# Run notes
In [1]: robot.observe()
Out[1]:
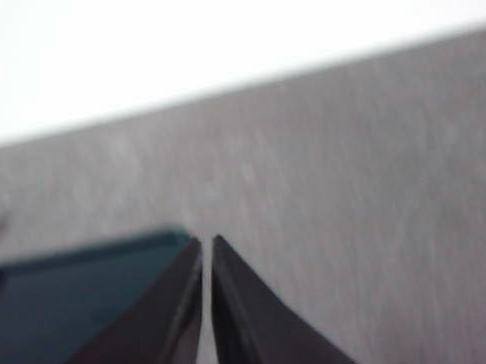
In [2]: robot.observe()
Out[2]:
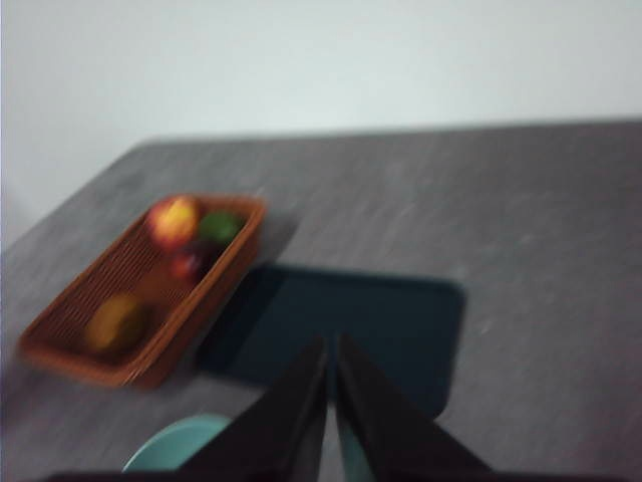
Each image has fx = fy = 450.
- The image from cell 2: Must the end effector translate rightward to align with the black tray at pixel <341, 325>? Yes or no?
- yes
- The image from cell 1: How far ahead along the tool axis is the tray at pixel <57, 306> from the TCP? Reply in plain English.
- Close to 204 millimeters.
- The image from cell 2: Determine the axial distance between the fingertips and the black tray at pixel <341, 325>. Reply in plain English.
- It's 309 millimeters.
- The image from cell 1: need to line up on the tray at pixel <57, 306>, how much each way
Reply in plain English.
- Just 125 millimeters to the left and 196 millimeters down.
